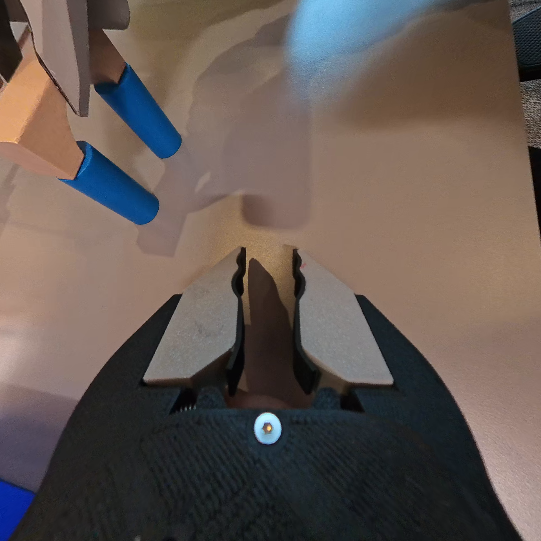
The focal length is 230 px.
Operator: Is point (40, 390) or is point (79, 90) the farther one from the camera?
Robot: point (40, 390)
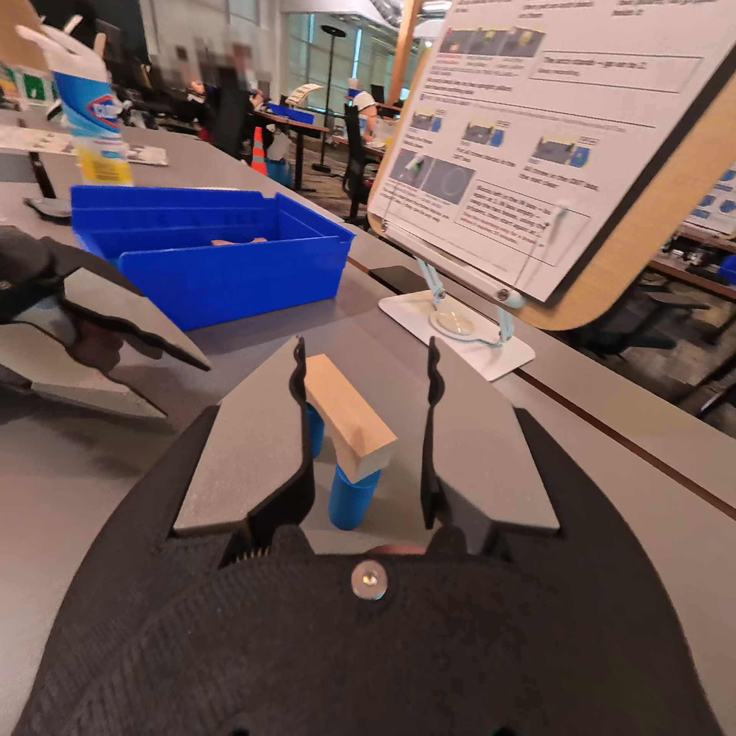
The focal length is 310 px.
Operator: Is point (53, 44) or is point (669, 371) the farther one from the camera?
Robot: point (669, 371)
